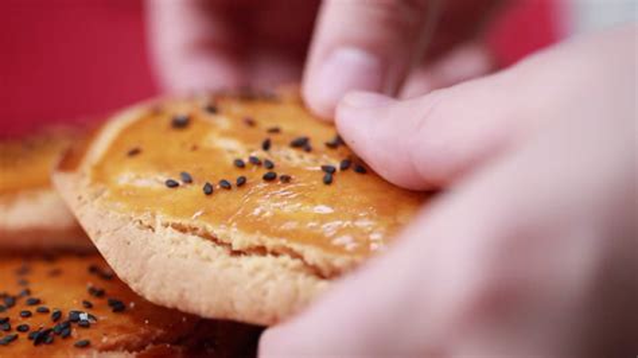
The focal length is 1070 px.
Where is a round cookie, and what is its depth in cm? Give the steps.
Pixel: (229, 203)
Opposite edges: (57, 185), (404, 222)
Size in pixels = √((404 - 57)² + (222 - 185)²) = 349 px
True size ≈ 7.0 cm
Distance from the camera = focal length × true size / size in pixels = 1070 × 7.0 / 349 = 21.5 cm
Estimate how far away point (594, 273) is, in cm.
17.8
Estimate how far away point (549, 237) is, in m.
0.173
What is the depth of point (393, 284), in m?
0.172
